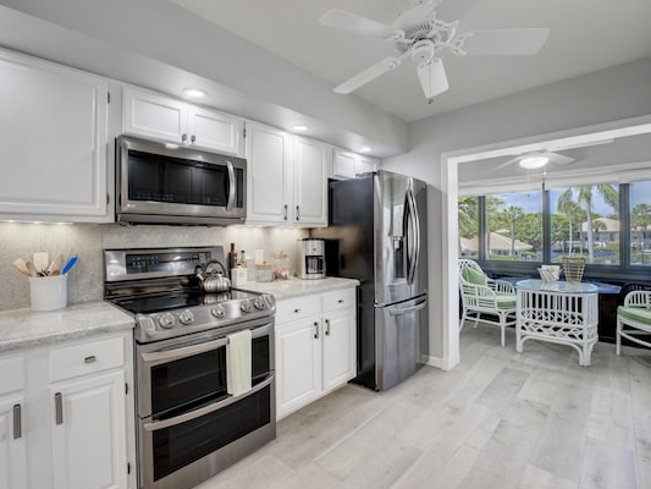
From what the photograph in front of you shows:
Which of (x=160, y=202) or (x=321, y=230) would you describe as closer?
(x=160, y=202)

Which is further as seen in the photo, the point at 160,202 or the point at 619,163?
the point at 619,163

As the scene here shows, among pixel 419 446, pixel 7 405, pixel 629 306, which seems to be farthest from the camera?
pixel 629 306

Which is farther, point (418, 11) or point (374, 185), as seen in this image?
point (374, 185)

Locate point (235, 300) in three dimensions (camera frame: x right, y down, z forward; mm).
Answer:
(-542, 329, 2020)

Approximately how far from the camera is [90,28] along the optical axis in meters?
1.48

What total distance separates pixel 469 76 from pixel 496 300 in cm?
275

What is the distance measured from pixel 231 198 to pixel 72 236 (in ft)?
3.17

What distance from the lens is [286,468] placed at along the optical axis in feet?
6.56

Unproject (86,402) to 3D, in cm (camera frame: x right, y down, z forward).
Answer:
(-108, 71, 149)

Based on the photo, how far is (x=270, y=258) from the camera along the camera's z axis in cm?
308

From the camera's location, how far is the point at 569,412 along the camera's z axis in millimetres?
2731

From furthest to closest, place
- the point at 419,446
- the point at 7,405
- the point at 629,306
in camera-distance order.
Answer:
the point at 629,306 > the point at 419,446 > the point at 7,405

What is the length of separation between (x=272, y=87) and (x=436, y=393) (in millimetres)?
2767

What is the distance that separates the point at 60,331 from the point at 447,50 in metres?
2.72

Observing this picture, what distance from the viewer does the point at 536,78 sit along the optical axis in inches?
111

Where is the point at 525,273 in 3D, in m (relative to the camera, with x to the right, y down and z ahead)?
(3.08, 0.44, 5.52)

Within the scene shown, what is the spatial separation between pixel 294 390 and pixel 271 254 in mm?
1163

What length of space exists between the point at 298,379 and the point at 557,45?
9.44ft

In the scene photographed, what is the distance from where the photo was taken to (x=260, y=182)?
2.61m

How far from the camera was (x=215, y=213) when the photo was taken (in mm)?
2250

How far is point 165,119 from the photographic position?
6.73ft

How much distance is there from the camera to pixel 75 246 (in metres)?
1.96
